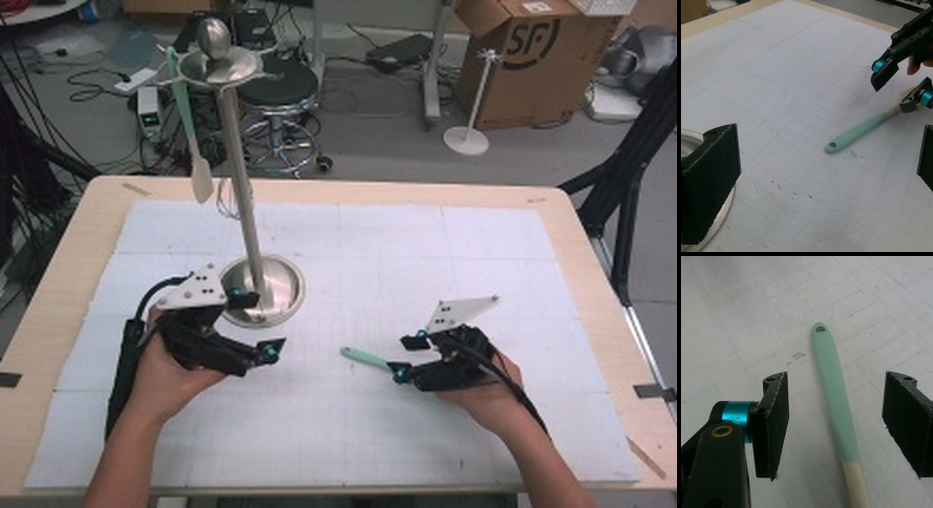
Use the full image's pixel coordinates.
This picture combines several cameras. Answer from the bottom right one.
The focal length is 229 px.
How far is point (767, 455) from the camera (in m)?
0.072
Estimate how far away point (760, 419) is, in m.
0.070
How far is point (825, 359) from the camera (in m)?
0.165
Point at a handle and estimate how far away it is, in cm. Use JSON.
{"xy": [832, 386], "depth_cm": 15.5}
